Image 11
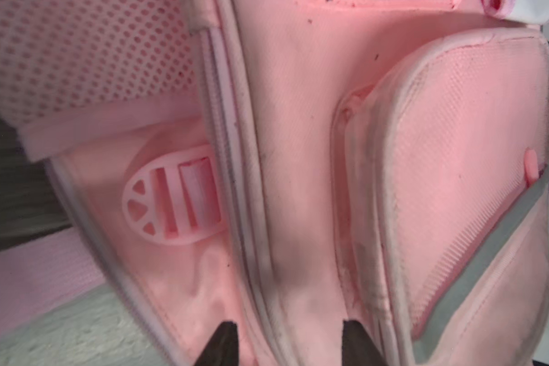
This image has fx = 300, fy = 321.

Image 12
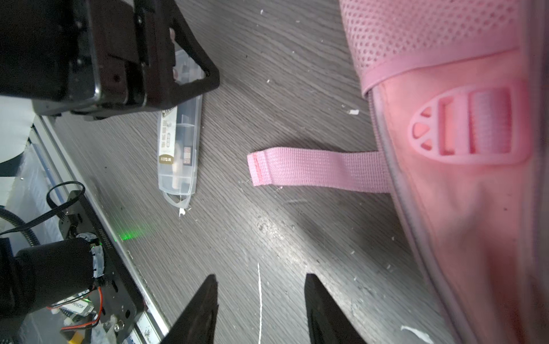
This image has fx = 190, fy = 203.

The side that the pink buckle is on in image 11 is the left.
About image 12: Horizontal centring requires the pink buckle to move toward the left.
